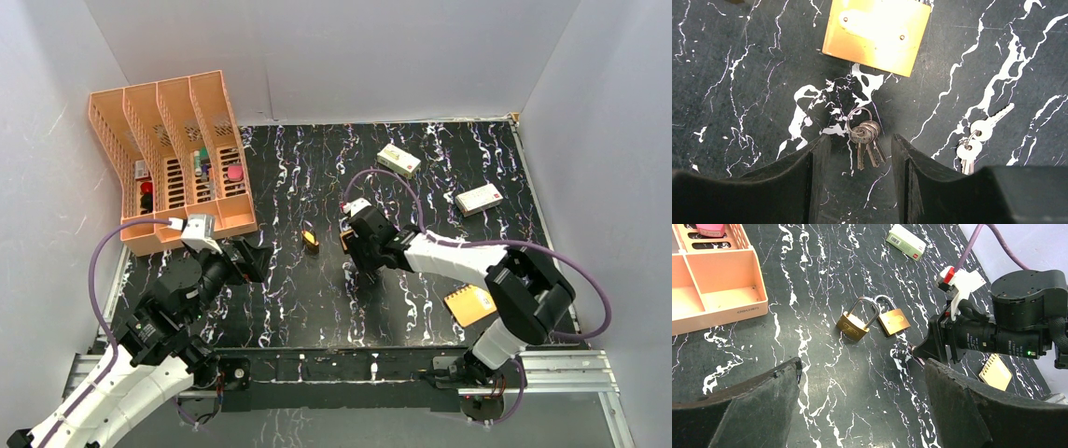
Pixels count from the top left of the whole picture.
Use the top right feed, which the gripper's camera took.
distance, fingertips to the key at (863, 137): 0.025 m
